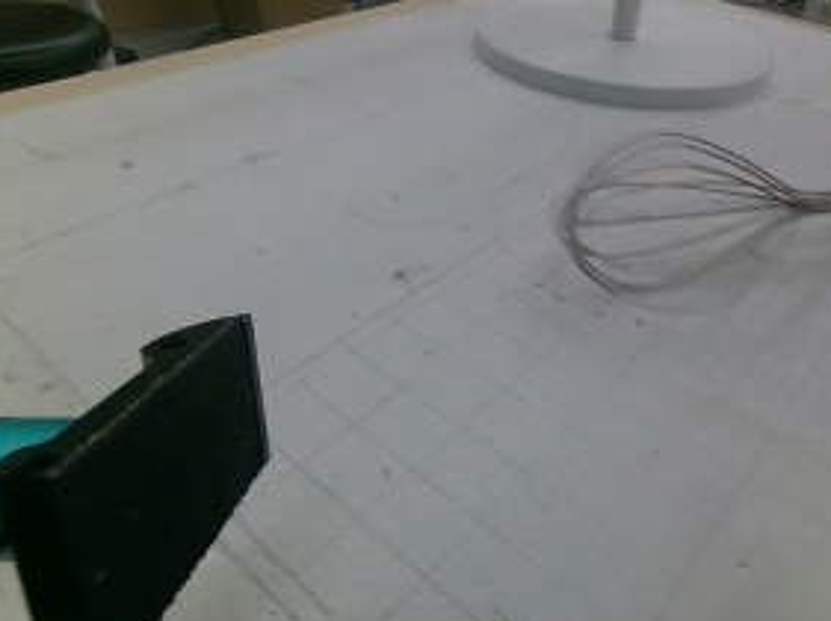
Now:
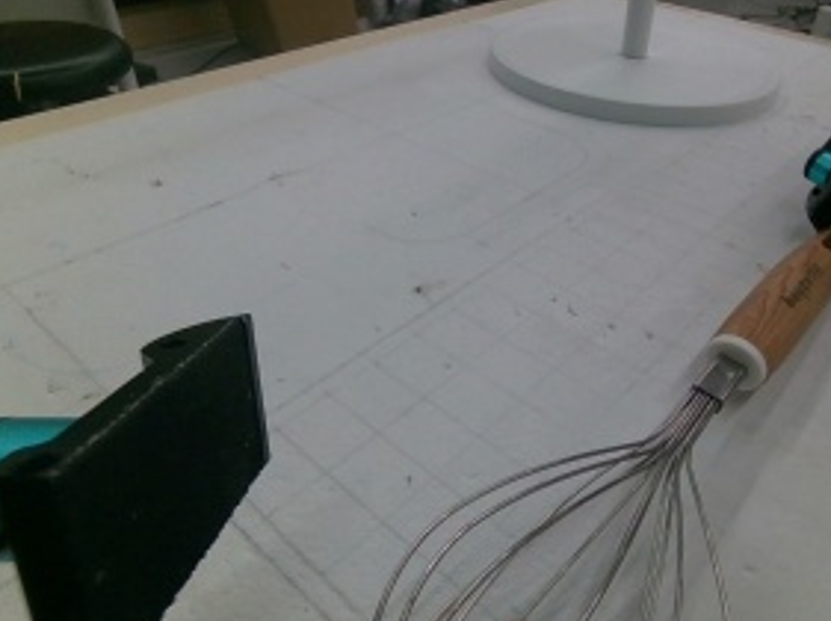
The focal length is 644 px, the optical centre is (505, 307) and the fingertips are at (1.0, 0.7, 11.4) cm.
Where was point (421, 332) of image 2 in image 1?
[401, 319]
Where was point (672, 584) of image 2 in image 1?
[662, 582]
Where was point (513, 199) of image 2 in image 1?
[497, 182]
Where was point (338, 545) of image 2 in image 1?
[310, 543]
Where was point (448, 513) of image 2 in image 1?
[427, 508]
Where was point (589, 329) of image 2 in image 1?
[576, 316]
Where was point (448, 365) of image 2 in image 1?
[428, 353]
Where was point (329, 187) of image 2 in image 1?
[307, 169]
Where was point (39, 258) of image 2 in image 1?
out of view
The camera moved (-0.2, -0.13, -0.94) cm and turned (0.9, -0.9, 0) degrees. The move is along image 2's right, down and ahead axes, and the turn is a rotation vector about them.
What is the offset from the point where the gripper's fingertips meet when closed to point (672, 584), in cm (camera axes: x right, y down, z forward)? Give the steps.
Same point in image 1: (662, 582)
Lens distortion: small, but the shift is too small to rely on once the turn is undone
Depth ≈ 16.0 cm
Right of the camera = (x - centre x) × depth / focal length = (672 - 505) × 16.0 / 644 = 4.1 cm
Down from the camera = (y - centre y) × depth / focal length = (584 - 307) × 16.0 / 644 = 6.9 cm
From the fingertips = (right, down, depth) - fingertips = (4.1, 6.9, 16.0) - (1.0, 0.7, 11.4) = (3.1, 6.2, 4.6) cm
Would closing now pinch that exact spot? no
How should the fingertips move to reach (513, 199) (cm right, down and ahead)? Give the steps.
Same point in image 1: (497, 182)
Lens distortion: small
With the camera's turn undone = (497, 182) rotated by (-0.9, 0.9, 0) degrees = (507, 192)
Parallax in y = 192 - 199 = -7 px, too small to triangulate
Depth ≈ 31.2 cm
Right of the camera = (x - centre x) × depth / focal length = (513 - 505) × 31.2 / 644 = 0.4 cm
Down from the camera = (y - centre y) × depth / focal length = (199 - 307) × 31.2 / 644 = -5.2 cm
From the fingertips = (right, down, depth) - fingertips = (0.4, -5.2, 31.2) - (1.0, 0.7, 11.4) = (-0.6, -5.9, 19.8) cm
Would closing now pinch that exact spot? no
